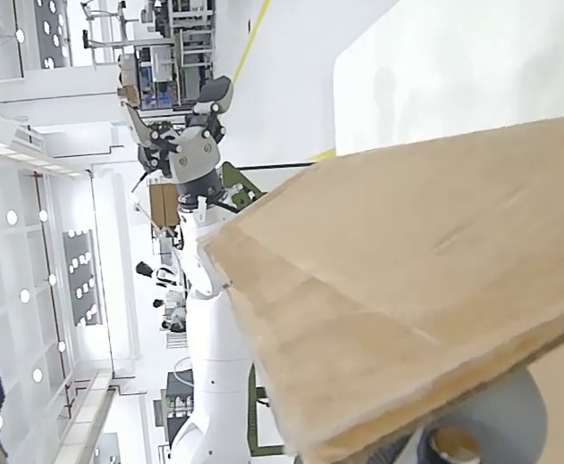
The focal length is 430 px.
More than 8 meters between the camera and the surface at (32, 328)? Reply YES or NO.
NO
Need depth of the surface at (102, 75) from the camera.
5.88 meters
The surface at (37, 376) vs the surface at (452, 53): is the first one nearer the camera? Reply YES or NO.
NO
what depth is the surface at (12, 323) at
6.10 meters
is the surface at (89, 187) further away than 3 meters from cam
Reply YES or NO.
YES
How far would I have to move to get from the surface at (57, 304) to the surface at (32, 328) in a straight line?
0.69 meters
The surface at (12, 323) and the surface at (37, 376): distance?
0.99 meters
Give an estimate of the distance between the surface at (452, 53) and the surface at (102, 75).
6.35 meters
